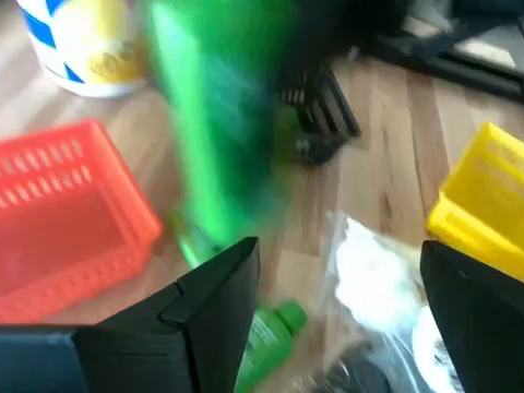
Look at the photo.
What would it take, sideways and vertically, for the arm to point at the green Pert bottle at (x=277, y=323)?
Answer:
1.3 inches to the left, then 4.1 inches down
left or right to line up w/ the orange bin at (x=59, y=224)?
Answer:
Left
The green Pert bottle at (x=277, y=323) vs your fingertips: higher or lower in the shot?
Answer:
Lower
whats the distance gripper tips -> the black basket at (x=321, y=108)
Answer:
11.6 inches
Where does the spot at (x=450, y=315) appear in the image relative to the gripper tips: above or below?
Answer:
Below
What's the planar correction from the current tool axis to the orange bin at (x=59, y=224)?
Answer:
7.8 inches to the left, then 2.0 inches down
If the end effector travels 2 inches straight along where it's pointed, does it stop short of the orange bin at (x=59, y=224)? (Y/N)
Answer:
Y
